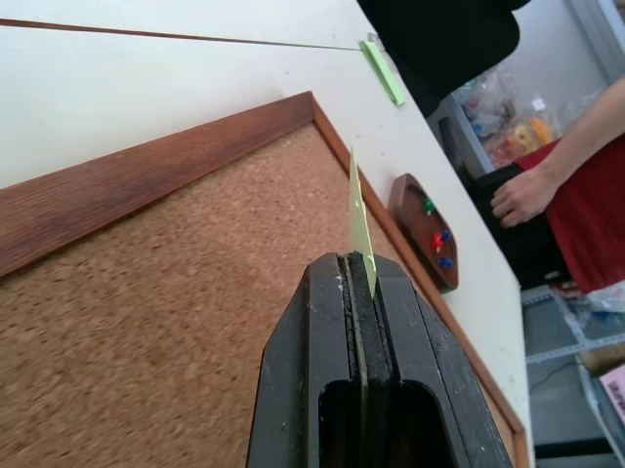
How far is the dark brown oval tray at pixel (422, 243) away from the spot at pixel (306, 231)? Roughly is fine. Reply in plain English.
Approximately 159 millimetres.
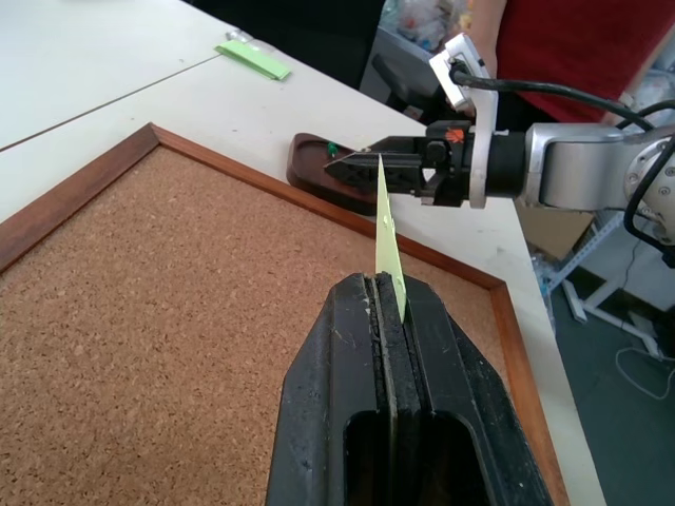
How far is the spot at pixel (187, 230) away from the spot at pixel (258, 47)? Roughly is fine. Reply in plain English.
Approximately 406 millimetres.
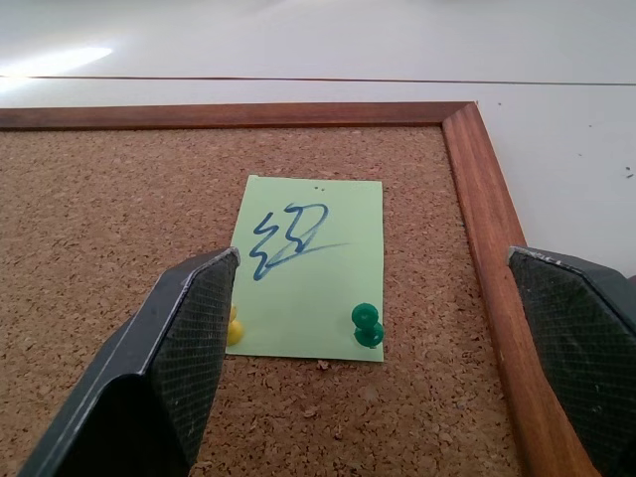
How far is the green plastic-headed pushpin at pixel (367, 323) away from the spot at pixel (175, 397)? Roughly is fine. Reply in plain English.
Approximately 60 millimetres.
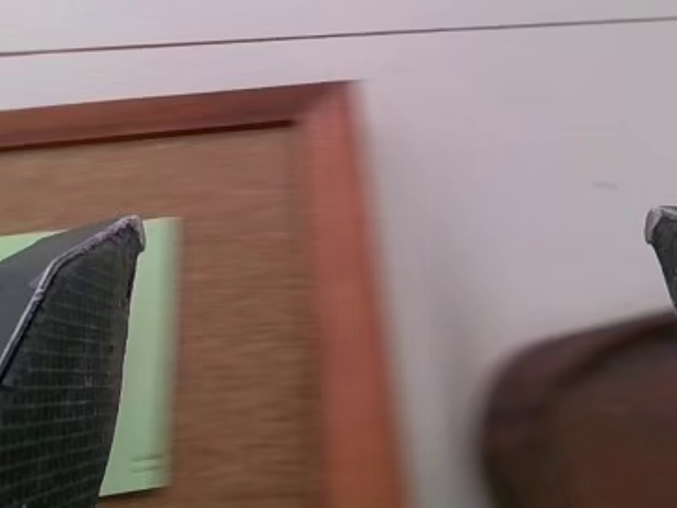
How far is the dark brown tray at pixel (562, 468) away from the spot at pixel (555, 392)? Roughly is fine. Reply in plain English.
Approximately 17 millimetres.
